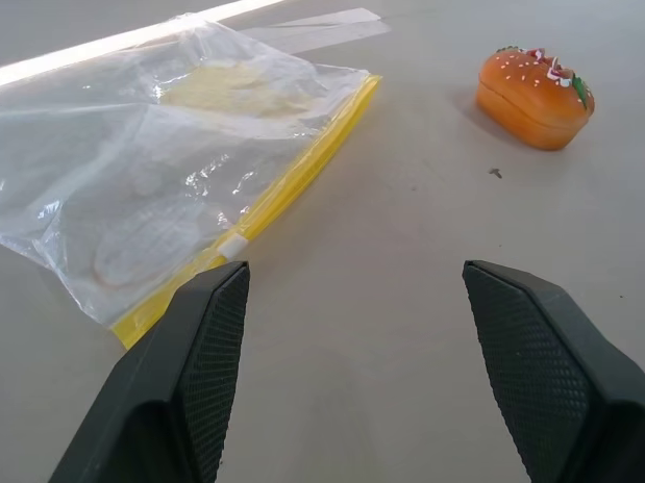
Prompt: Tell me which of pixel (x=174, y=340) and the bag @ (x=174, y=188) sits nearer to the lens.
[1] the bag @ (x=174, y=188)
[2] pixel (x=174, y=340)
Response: [2] pixel (x=174, y=340)

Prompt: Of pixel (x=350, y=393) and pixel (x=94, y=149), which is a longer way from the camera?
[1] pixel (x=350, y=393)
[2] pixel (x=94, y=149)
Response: [2] pixel (x=94, y=149)

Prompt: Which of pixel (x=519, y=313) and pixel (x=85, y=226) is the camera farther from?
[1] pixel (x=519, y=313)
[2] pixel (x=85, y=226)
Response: [2] pixel (x=85, y=226)

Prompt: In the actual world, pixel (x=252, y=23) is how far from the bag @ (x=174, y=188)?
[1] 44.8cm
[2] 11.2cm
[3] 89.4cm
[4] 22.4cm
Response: [4] 22.4cm

